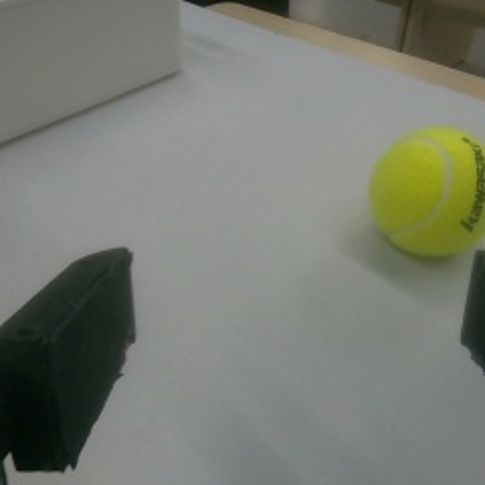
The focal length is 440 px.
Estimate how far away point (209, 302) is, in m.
0.229
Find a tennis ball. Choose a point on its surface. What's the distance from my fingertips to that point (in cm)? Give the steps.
Where the fingertips would meet: at (292, 267), depth ≈ 11.2 cm
Tennis ball: at (435, 186), depth ≈ 20.8 cm
Ahead = object depth - fingertip depth = 20.8 - 11.2 = 9.6 cm
Right of the fingertips ≈ 7.5 cm
Down from the fingertips ≈ -3.3 cm
Straight-line distance = √(ahead² + right² + down²) = √(9.6² + 7.5² + (-3.3)²) = 12.6 cm
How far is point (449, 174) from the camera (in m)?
0.206
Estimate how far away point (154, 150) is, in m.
0.331
